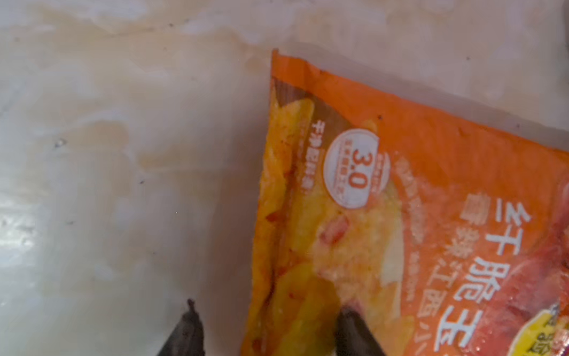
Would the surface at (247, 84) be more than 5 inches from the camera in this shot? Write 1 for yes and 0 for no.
0
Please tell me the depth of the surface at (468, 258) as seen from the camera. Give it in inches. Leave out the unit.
4.5
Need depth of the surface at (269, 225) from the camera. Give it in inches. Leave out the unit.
3.6
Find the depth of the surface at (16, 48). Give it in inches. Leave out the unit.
2.8
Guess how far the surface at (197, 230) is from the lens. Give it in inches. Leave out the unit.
4.0
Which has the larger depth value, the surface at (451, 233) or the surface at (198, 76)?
surface at (451, 233)
